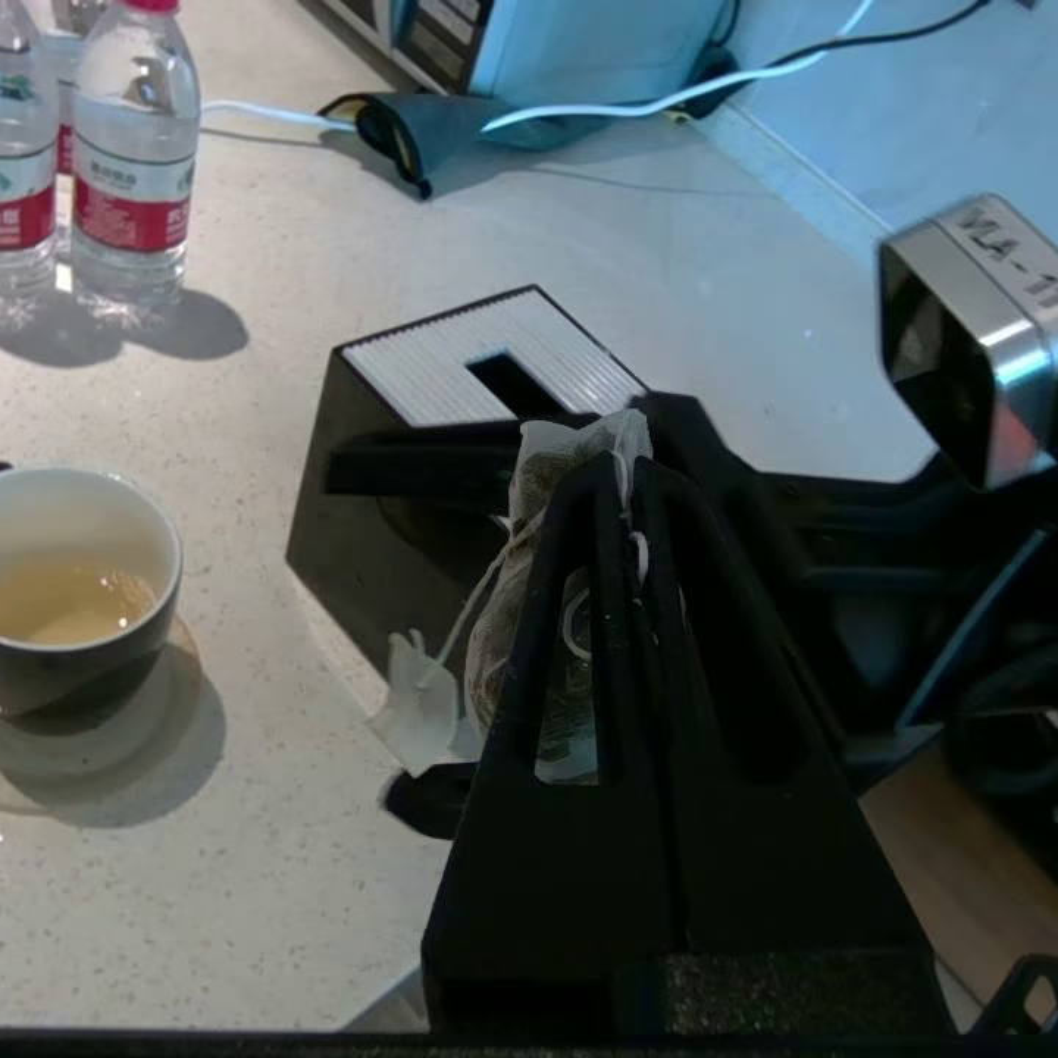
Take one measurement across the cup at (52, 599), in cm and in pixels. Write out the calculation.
Real span: about 10.1 cm
Edge pixels: (52, 468), (52, 713)
Span in the image = 713 - 468 = 245 px
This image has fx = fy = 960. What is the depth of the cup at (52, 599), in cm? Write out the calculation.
Distance = focal length * real span / span in the image = 960 * 10.1 / 245 = 39.6 cm
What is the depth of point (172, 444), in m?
0.54
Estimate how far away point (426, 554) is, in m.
0.42
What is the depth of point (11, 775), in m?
0.41
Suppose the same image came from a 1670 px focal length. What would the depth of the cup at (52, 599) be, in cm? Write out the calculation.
Distance = focal length * real span / span in the image = 1670 * 10.1 / 245 = 68.8 cm
